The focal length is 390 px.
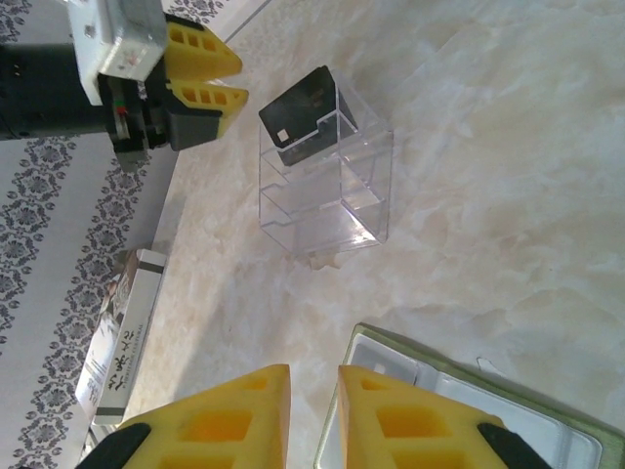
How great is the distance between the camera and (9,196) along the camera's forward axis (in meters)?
0.65

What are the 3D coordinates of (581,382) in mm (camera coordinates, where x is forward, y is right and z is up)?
(167, 118, -63)

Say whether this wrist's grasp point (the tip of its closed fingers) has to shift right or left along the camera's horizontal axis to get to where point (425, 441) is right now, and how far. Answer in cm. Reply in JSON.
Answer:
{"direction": "right", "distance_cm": 1.7}

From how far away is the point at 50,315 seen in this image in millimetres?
678

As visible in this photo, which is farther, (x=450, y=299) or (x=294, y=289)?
(x=294, y=289)

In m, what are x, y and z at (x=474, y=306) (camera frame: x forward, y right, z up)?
(0.214, 0.090, -0.038)

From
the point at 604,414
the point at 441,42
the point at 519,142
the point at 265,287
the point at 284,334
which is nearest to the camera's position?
the point at 604,414

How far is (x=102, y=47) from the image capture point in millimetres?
184

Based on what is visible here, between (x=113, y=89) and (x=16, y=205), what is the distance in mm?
579

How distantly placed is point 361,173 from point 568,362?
19.4 cm

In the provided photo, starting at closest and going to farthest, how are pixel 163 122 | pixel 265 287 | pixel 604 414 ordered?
pixel 604 414 < pixel 163 122 < pixel 265 287

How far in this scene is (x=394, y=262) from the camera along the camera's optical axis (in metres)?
0.27

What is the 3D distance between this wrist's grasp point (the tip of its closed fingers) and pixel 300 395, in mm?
226

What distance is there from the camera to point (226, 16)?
71.3 centimetres

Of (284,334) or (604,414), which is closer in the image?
(604,414)

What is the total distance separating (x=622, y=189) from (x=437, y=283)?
10.3cm

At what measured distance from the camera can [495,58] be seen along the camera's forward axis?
25.1 centimetres

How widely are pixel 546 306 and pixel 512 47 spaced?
0.545ft

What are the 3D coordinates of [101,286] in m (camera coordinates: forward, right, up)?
(0.733, -0.406, -0.092)

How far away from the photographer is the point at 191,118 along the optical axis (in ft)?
0.84

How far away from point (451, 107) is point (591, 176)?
0.355 ft

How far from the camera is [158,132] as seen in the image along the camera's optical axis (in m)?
0.27

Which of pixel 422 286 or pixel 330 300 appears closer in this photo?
pixel 422 286

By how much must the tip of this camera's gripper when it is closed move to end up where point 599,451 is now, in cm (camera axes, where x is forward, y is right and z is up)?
(6.2, 11.6, -5.2)

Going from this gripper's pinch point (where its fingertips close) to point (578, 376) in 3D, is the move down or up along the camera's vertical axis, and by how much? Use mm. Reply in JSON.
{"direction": "down", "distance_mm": 26}

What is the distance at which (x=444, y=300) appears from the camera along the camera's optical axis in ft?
0.75

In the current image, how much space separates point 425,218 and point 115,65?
203 mm
